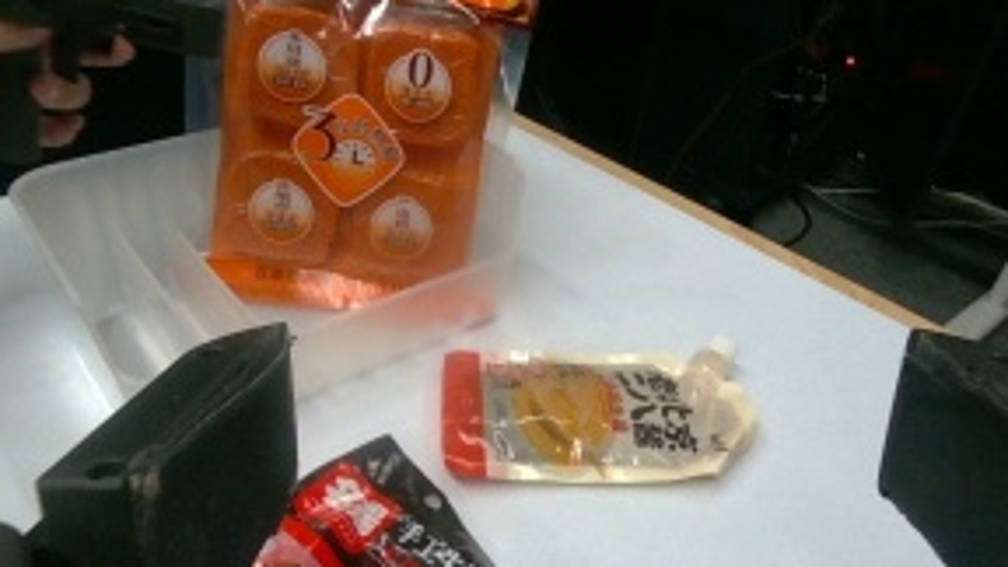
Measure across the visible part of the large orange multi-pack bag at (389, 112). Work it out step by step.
Real size ≈ 15.3 cm
Edge pixels: (222, 112), (498, 112)
Size in the image = 498 - 222 = 276 px
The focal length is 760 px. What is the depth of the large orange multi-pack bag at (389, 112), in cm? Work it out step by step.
Depth = focal length * real size / size in the image = 760 * 15.3 / 276 = 42.1 cm
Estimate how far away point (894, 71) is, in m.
1.850
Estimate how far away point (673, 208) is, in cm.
59.4
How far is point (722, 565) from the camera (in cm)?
33.5
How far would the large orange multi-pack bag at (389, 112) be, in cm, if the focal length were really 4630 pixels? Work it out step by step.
Depth = focal length * real size / size in the image = 4630 * 15.3 / 276 = 256.7 cm
